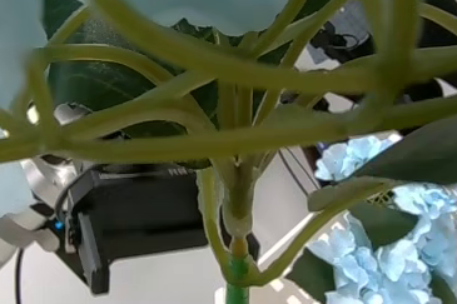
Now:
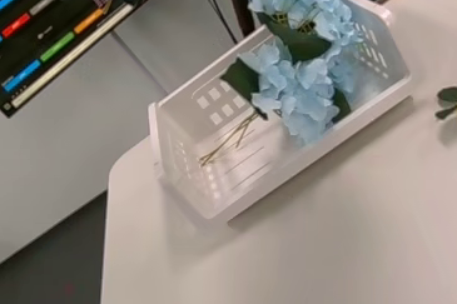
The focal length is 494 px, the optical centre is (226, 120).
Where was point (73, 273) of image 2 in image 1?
out of view
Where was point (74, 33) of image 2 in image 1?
hidden
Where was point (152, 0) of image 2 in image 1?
hidden
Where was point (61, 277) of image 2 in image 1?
out of view
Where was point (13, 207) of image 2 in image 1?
out of view
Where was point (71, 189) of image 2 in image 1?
out of view
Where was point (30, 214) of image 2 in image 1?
out of view
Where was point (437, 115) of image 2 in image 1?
out of view
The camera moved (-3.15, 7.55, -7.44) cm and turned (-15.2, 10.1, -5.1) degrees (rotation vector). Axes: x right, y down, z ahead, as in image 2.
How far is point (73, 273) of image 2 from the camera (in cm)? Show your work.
Match in image 1: out of view, so can't triangulate
Depth: about 234.9 cm
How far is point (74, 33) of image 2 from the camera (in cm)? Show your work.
Match in image 1: hidden, so can't triangulate
Depth: about 191.9 cm
